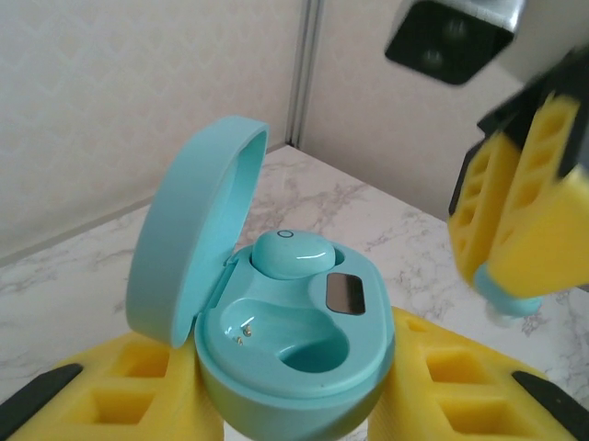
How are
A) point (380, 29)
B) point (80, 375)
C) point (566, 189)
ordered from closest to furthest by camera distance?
point (80, 375), point (566, 189), point (380, 29)

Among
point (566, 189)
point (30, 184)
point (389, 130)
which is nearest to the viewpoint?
point (566, 189)

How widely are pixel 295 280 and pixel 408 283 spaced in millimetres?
524

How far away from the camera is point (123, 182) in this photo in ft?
2.051

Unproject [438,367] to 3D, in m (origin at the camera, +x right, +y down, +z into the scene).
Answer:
(0.028, 0.028, 0.068)

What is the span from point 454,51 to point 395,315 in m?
0.123

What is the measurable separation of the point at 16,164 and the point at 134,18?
10.17 inches

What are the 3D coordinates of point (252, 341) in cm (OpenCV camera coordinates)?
(-0.8, 2.4, 7.0)

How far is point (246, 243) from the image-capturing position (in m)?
0.592

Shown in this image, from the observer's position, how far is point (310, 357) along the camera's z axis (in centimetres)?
7.0

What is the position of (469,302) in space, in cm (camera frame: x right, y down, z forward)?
(27.5, 12.8, 55.4)

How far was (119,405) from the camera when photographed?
0.057 metres

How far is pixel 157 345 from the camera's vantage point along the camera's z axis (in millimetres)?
69

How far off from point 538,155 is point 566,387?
1.629ft

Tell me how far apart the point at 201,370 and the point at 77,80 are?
54.7cm

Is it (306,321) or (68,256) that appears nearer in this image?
(306,321)

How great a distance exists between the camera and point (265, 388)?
0.056m

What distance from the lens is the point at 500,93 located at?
0.632 m

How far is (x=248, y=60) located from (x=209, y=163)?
73.0cm

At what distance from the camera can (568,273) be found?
4.03 inches

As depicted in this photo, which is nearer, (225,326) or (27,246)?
(225,326)

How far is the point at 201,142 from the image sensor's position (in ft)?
0.210

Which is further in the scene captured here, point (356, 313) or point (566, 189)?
point (566, 189)
